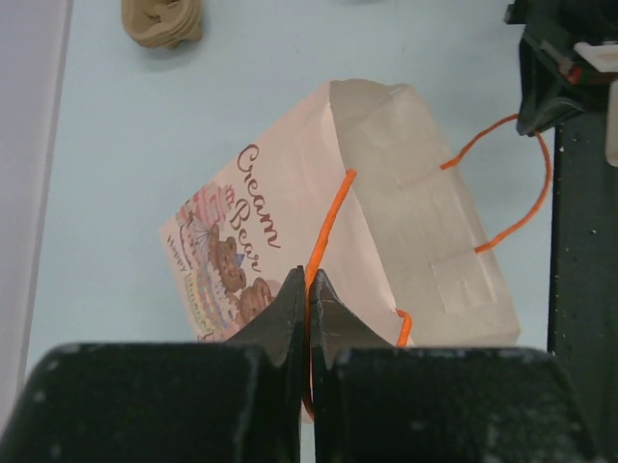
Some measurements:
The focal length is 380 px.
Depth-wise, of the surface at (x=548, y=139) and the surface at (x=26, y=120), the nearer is the surface at (x=548, y=139).
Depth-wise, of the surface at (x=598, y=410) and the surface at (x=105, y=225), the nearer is the surface at (x=598, y=410).
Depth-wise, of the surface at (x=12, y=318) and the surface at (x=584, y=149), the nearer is the surface at (x=584, y=149).
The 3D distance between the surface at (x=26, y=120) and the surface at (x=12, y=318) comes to 0.311 meters.
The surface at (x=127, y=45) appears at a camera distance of 0.573 meters.
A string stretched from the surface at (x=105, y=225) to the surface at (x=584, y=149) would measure 0.612 meters.
